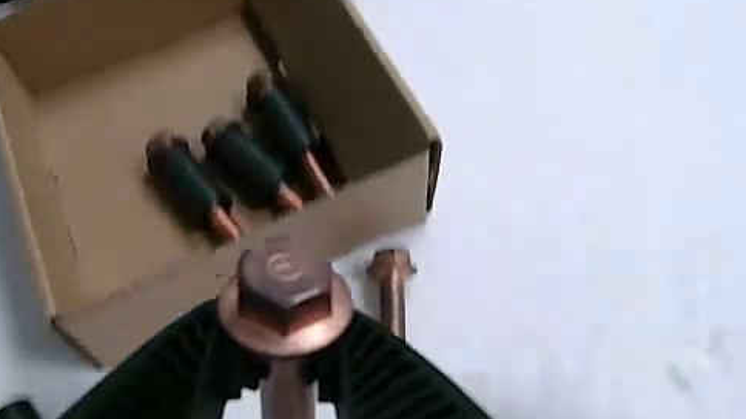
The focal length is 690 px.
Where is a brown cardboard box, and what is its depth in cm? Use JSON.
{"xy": [137, 50], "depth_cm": 36.7}
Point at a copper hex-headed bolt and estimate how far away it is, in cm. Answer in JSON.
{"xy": [392, 268], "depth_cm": 27.7}
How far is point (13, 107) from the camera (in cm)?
31.7
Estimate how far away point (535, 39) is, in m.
0.35
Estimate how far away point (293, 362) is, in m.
0.11
